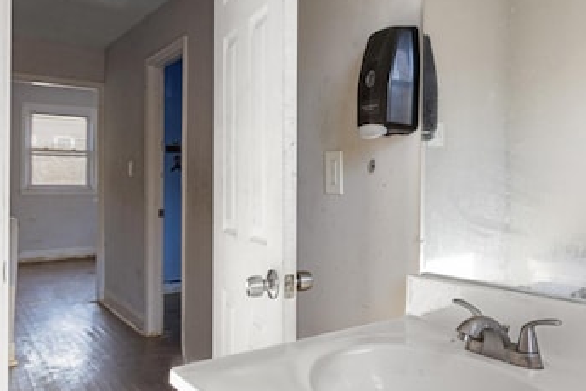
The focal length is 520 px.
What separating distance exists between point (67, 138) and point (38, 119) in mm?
404

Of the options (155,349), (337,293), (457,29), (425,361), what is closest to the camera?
(425,361)

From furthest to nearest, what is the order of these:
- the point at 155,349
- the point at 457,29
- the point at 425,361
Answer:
the point at 155,349
the point at 457,29
the point at 425,361

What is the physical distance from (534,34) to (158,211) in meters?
3.23

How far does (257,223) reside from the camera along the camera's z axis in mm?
1473

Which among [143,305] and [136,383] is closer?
[136,383]

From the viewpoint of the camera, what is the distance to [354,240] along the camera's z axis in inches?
59.1

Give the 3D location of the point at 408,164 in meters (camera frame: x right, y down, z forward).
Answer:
(0.29, -0.08, 1.27)

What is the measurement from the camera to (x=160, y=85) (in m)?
3.91

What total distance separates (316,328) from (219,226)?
464mm

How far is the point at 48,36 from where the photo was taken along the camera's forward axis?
15.1 ft

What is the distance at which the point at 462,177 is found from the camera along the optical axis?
3.83 ft

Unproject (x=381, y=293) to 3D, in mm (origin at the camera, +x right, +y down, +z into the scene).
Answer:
(240, 259, 1383)

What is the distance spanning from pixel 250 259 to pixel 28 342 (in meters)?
3.01

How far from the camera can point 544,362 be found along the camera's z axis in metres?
0.85

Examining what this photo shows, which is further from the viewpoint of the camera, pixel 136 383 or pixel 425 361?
pixel 136 383

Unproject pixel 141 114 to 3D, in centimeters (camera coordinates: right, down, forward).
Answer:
(-109, -61, 403)

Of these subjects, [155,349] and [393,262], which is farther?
[155,349]

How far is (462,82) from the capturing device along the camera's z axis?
1152 millimetres

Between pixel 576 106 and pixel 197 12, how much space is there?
2.60 meters

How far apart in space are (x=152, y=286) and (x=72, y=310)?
121 centimetres

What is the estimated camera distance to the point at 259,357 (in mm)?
915

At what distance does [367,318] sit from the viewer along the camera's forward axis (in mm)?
1443
